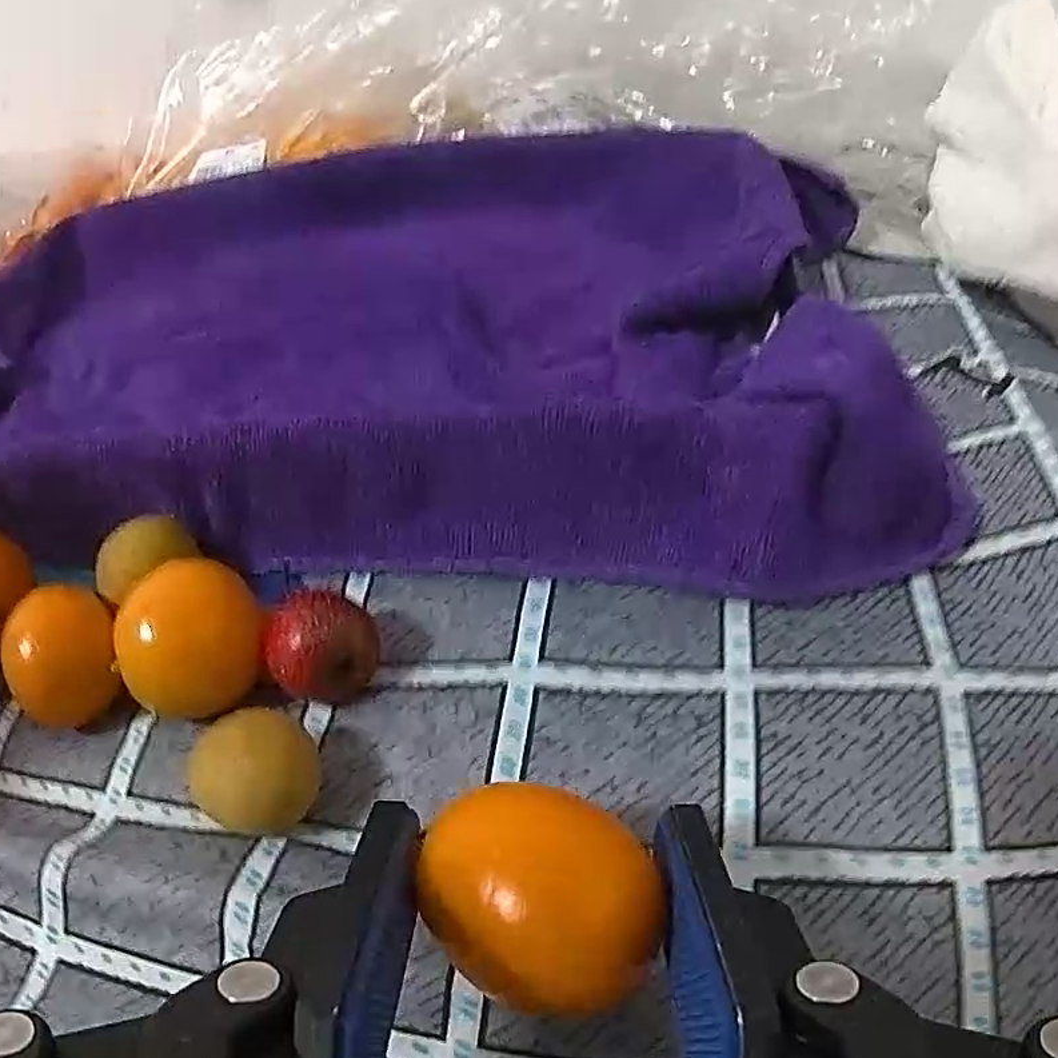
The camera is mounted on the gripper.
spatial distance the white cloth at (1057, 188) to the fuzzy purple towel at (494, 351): 19.3 centimeters
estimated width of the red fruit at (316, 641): 2.4 centimeters
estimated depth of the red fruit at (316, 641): 15.9 centimeters
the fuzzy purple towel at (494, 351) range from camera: 24.0 centimeters
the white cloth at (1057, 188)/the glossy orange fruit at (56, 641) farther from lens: the white cloth
